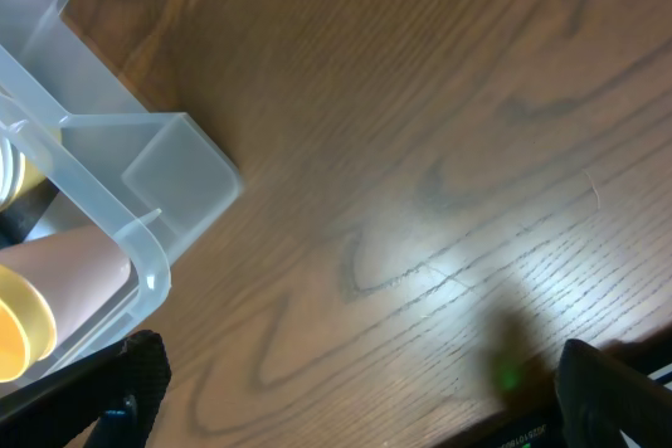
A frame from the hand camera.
the container at pixel (135,162) left or right of hand = Left.
the yellow cup at pixel (5,321) horizontal offset from tool tip = Left 0.197 meters.
